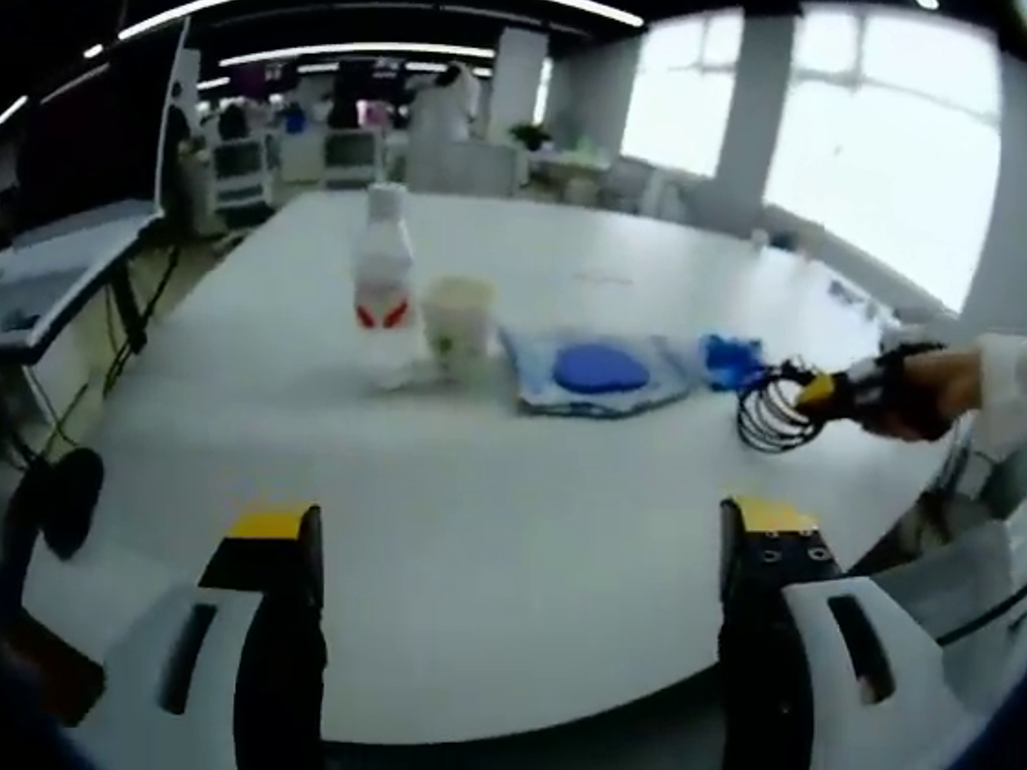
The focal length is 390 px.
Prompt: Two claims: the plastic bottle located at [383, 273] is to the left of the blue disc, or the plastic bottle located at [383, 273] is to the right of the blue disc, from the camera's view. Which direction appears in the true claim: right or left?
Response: Left.

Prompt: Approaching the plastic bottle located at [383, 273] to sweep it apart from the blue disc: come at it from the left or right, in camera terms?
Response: Right.

